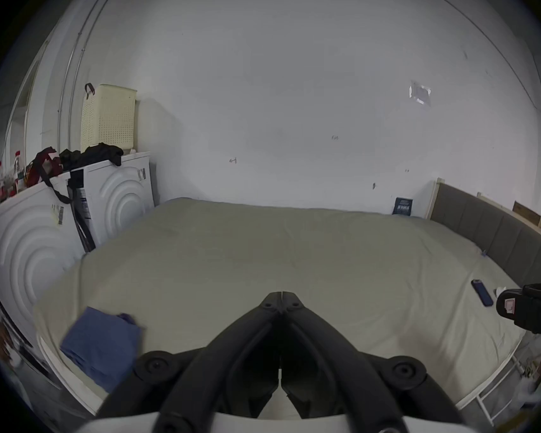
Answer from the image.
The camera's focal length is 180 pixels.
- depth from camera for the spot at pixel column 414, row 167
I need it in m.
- 1.031 meters.
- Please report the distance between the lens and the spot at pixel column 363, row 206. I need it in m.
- 1.177 meters.
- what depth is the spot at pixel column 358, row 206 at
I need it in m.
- 1.179 meters.
